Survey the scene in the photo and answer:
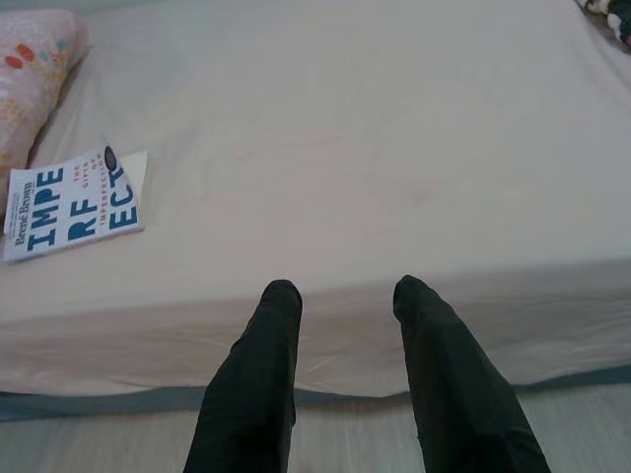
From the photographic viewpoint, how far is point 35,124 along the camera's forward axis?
63.1 centimetres

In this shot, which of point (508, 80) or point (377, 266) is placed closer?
point (377, 266)

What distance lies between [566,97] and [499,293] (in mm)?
263

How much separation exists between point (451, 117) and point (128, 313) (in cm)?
44.2

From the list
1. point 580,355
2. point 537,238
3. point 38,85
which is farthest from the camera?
point 38,85

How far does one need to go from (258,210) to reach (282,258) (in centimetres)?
7.4

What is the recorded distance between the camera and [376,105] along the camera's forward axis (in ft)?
1.754

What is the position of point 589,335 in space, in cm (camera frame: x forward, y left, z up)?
(45.4, -30.5, -11.2)

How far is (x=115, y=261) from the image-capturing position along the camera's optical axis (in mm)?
475

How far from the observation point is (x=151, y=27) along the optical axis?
0.838 m

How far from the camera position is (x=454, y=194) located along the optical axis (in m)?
0.433

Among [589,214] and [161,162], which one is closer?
[589,214]

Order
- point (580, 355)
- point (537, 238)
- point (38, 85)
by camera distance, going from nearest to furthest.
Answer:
point (537, 238) → point (580, 355) → point (38, 85)

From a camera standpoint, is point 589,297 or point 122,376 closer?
point 589,297

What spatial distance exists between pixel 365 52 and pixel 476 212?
13.62 inches

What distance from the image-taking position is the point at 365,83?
571 millimetres

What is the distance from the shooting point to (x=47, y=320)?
0.460 meters

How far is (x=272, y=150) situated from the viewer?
1.708 ft

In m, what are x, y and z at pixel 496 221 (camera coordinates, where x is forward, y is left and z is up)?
(0.408, -0.180, 0.015)

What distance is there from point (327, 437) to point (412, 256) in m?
0.457

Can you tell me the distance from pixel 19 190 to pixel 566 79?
2.355 feet

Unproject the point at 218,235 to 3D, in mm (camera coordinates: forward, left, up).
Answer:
(462, 115, 1)

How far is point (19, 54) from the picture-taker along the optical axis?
2.142 ft
